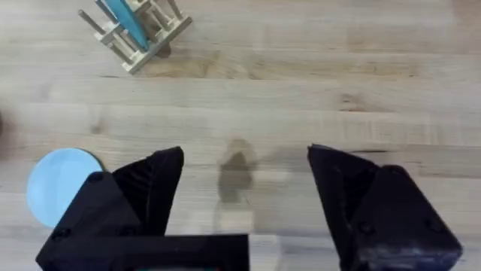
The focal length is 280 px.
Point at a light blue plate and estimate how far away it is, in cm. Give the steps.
Position in the image: (62, 170)
Opposite edges: (32, 211), (83, 150)
Span in the image = √((83 − 32)² + (211 − 150)²) = 80 px
Actual span ≈ 11.1 cm
Depth = focal length × actual span / span in the image = 280 × 11.1 / 80 = 38.9 cm
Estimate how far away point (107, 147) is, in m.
0.412
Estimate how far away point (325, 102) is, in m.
0.409
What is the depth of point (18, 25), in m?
0.446
